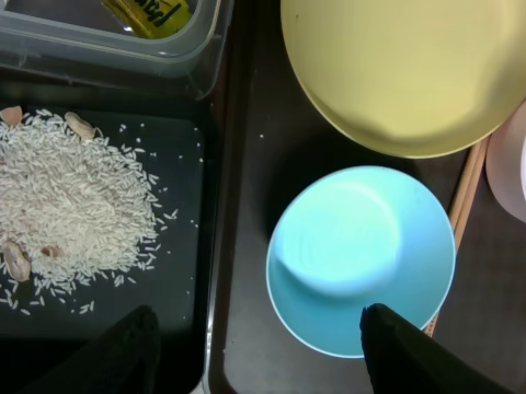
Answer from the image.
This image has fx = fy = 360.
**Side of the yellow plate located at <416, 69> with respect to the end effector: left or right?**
right

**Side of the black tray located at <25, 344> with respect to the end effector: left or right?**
left

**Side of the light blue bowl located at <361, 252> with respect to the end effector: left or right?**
right

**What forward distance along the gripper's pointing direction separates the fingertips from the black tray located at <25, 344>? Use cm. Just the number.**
10.0

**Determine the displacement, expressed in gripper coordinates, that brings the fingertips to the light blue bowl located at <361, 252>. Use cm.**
7.6 right, 7.8 down, 14.6 forward

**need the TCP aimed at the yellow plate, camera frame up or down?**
up

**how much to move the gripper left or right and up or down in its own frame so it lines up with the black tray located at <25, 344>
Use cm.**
15.8 left, 12.3 down

